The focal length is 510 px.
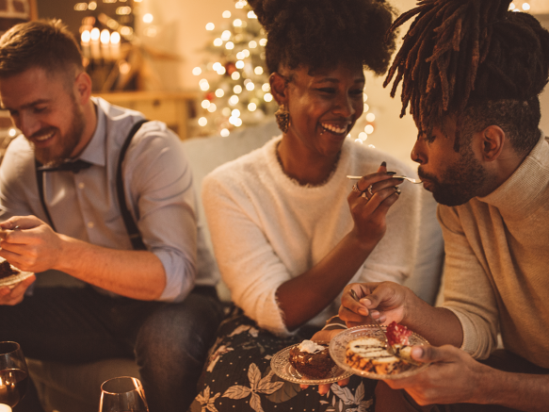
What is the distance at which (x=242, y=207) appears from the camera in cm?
158

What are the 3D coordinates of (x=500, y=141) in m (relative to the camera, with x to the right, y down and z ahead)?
(0.51, -0.14, 1.11)

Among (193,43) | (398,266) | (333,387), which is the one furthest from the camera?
(193,43)

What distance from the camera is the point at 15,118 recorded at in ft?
5.53

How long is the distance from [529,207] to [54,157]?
57.7 inches

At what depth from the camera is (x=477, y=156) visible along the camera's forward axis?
3.75 ft

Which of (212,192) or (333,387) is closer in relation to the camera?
(333,387)

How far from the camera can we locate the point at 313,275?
1.44 m

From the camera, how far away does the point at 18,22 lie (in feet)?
9.14

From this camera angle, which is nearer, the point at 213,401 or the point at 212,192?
the point at 213,401

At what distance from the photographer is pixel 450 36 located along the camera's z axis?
1088 millimetres

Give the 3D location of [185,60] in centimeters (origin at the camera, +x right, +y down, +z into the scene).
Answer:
(-91, -148, 526)

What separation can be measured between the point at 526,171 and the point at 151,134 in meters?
1.19

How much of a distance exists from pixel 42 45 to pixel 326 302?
46.8 inches

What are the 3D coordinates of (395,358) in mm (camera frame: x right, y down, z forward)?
(221, 277, 913)

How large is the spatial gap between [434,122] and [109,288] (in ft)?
3.51

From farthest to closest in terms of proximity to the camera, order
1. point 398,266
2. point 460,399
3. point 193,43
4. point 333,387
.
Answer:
1. point 193,43
2. point 398,266
3. point 333,387
4. point 460,399

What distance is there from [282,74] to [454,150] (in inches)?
24.4

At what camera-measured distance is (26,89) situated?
1.62m

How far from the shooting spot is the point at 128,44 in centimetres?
479

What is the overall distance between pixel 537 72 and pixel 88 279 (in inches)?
52.5

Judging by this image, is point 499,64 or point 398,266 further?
point 398,266

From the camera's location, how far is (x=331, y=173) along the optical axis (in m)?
1.60
